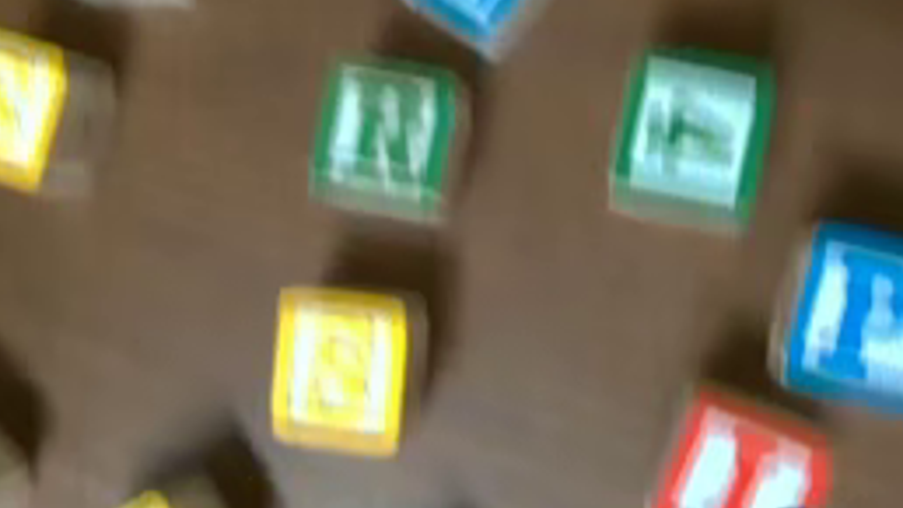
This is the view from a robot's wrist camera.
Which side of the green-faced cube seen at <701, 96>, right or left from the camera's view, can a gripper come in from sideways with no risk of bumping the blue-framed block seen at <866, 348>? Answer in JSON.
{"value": "left"}

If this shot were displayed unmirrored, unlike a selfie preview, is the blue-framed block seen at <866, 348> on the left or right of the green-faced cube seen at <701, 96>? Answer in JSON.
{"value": "right"}

